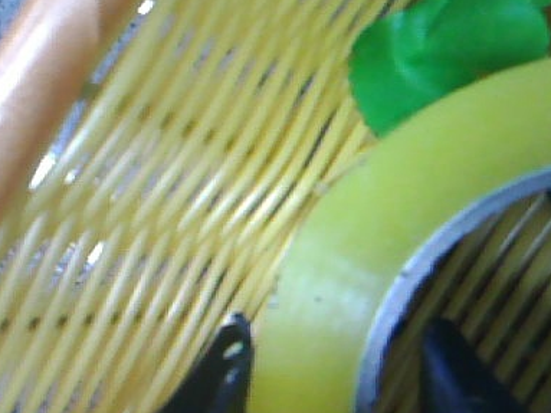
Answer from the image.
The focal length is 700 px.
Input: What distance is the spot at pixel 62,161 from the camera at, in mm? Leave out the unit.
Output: 105
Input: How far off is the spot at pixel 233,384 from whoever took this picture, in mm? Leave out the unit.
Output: 96
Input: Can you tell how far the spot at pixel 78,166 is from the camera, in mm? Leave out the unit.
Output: 108
